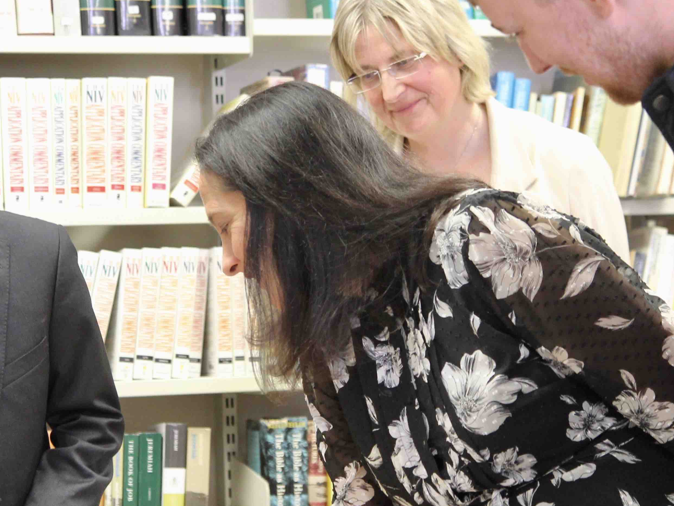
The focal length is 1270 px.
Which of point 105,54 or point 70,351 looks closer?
point 70,351

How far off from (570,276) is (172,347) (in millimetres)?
1925

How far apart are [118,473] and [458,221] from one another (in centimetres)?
193

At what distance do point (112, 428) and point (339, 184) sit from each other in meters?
0.89

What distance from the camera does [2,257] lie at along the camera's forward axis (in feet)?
6.83

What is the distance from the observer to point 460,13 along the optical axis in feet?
8.00

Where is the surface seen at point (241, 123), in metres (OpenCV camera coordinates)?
(-0.11, -0.15, 1.47)

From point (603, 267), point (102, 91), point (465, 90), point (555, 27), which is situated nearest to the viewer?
point (555, 27)

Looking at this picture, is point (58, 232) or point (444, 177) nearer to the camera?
point (444, 177)

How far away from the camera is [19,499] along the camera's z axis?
2.04 meters

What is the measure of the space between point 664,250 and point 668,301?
137mm

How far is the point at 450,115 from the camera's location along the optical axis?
2.43 meters

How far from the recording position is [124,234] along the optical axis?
3326mm

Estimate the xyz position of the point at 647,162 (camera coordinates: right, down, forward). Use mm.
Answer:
(819, -236, 3346)

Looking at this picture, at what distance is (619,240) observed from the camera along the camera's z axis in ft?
7.83

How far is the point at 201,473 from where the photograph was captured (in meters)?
3.12

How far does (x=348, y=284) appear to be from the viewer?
1387mm

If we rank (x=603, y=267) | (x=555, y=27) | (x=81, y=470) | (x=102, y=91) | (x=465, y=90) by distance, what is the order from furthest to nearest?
(x=102, y=91), (x=465, y=90), (x=81, y=470), (x=603, y=267), (x=555, y=27)

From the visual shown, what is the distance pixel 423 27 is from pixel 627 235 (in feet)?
2.93

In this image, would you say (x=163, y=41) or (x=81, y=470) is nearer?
(x=81, y=470)

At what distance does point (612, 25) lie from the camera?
1.04 meters

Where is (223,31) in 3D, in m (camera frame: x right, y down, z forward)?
(-0.28, -0.54, 3.13)

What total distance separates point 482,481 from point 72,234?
2100mm
